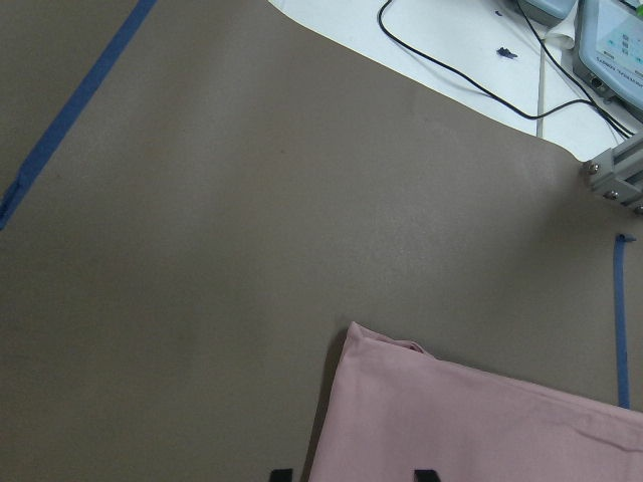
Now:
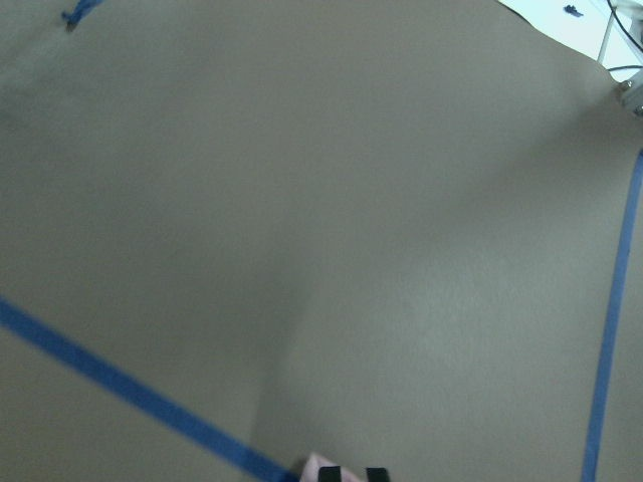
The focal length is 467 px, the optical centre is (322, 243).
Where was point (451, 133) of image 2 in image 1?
[437, 274]
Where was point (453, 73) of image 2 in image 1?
[425, 198]
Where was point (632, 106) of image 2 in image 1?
[602, 191]
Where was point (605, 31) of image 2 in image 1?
[539, 70]
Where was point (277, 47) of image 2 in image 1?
[233, 219]
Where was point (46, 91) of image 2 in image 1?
out of view
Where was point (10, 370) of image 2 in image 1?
out of view
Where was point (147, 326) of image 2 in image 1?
out of view
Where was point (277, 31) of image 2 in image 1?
[229, 198]
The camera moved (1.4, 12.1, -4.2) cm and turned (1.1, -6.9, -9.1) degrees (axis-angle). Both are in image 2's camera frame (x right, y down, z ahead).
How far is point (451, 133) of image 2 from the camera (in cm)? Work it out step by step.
Match in image 1: (437, 274)
Lens distortion: small
With the camera's turn undone = (437, 274) rotated by (-1.1, 6.9, 9.1) degrees = (491, 307)
Parallax in y = 307 − 133 = 174 px
Pixels from centre = 307 − 243 = 64 px
Depth = (focal length × move down − pixels from centre × move ahead) ÷ parallax = (467 × 12.1 − 64 × (-4.2)) ÷ 174 = (5650.7 − (-268.8)) ÷ 174 = 5919.5 ÷ 174 = 34.0 cm
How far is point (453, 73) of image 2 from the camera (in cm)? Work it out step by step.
Match in image 1: (425, 198)
Lens distortion: small
With the camera's turn undone = (425, 198) rotated by (-1.1, 6.9, 9.1) degrees = (491, 228)
Parallax in y = 228 − 73 = 155 px
Pixels from centre = 228 − 243 = -15 px
Depth = (focal length × move down − pixels from centre × move ahead) ÷ parallax = (467 × 12.1 − (-15) × (-4.2)) ÷ 155 = (5650.7 − 63) ÷ 155 = 5587.7 ÷ 155 = 36.0 cm
